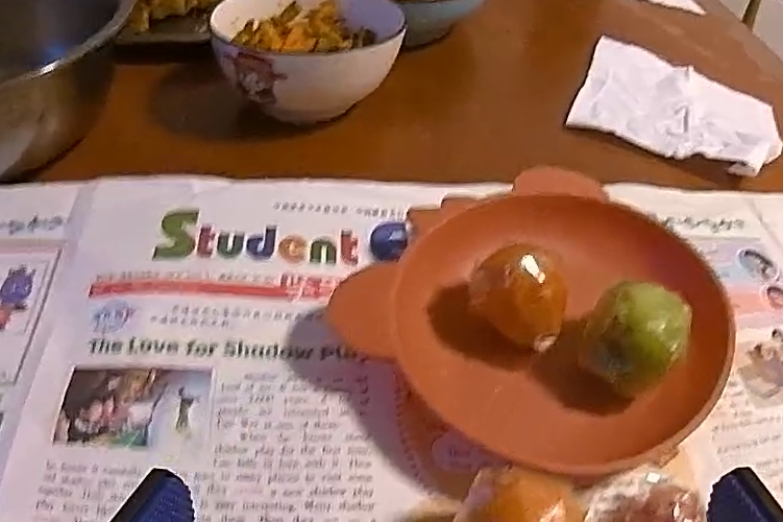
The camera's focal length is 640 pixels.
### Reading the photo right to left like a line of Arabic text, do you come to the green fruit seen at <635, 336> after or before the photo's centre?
Before

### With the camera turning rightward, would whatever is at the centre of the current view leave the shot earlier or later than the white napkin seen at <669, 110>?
Earlier

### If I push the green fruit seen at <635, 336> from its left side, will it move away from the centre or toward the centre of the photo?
Away from the centre

